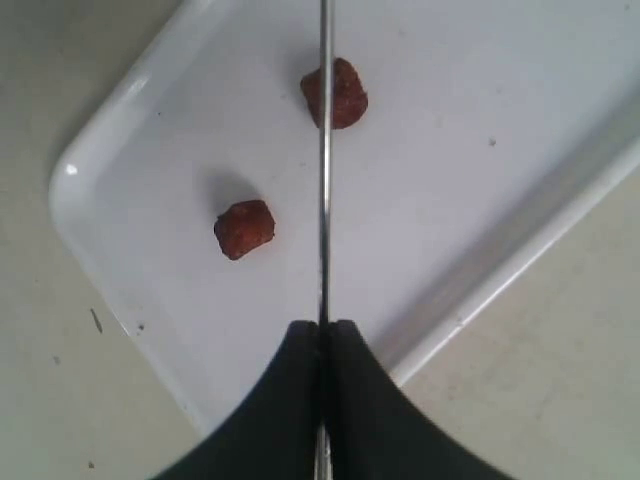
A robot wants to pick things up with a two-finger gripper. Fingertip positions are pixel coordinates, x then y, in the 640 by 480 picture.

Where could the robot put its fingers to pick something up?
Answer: [[276, 103], [404, 110]]

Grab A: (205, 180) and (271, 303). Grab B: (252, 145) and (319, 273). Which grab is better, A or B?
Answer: A

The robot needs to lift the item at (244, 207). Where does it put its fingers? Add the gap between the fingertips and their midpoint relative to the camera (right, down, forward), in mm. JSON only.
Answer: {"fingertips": [[244, 284], [258, 177]], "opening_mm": 48, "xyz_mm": [-30, 5, 220]}

